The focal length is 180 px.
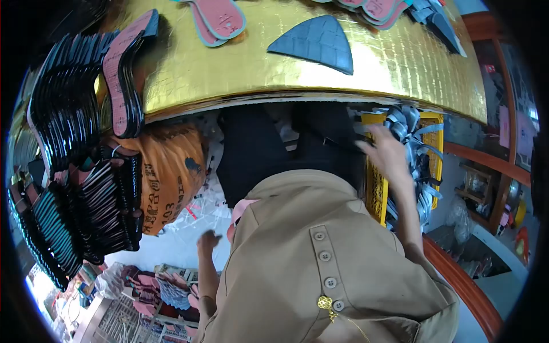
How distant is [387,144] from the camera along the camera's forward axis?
0.931 feet

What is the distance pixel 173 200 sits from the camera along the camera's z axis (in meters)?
0.537

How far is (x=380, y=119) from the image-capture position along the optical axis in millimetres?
409

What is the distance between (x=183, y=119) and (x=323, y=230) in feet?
3.369

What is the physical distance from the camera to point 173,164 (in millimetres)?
525

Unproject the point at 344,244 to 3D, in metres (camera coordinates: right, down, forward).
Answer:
(0.073, 0.072, 0.168)

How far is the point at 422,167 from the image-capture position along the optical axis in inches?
19.57

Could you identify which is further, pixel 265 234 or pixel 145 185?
pixel 145 185

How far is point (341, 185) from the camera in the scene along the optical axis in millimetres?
351

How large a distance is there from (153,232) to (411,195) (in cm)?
77.2

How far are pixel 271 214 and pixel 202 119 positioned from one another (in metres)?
0.875

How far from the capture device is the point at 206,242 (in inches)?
20.00

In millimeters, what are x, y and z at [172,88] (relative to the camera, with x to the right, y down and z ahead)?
(-168, -146, 228)

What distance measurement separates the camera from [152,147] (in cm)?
44.4

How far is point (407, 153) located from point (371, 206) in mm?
240

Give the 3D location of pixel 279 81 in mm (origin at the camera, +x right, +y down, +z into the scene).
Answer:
(7, -142, 236)

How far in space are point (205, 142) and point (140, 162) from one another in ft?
1.921

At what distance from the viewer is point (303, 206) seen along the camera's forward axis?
26.0 centimetres

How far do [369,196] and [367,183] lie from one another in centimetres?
5.0
